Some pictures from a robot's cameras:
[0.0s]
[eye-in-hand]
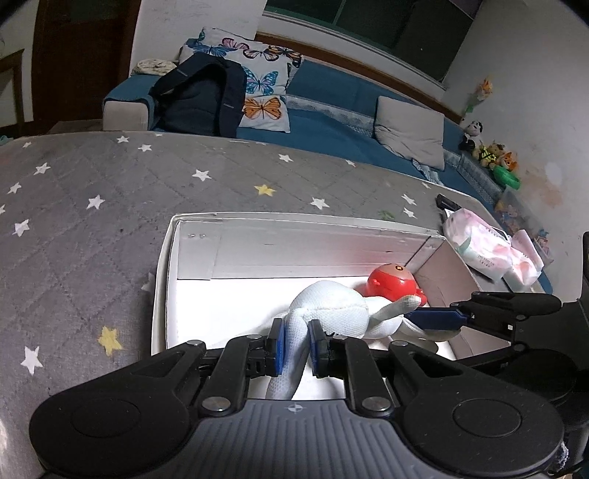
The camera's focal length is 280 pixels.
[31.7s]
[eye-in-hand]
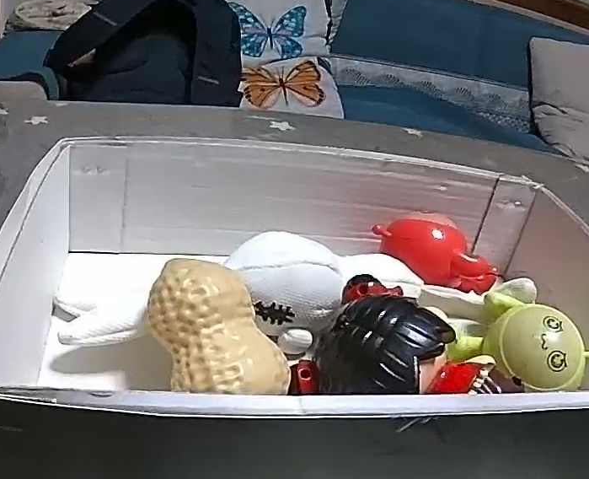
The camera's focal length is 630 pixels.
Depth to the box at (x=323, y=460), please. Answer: Close to 18 centimeters.
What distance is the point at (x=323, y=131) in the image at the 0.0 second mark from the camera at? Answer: Maybe 150 centimeters.
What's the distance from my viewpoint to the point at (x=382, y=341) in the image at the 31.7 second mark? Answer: Maybe 23 centimeters.
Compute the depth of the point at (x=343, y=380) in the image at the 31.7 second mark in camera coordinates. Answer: 23 centimeters or so.
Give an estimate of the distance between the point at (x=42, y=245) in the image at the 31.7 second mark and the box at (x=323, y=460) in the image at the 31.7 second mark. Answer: Approximately 16 centimeters.
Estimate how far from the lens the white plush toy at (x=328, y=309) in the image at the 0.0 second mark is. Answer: 16 centimeters or so.
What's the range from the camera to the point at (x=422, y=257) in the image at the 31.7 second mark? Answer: Roughly 32 centimeters from the viewpoint.
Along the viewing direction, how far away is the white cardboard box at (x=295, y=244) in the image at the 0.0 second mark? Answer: 22 centimeters or so.
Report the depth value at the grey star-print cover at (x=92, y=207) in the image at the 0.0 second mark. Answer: That's 24 centimeters.
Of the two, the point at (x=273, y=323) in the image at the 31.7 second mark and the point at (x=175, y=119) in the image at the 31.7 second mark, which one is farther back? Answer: That would be the point at (x=175, y=119) in the image at the 31.7 second mark.
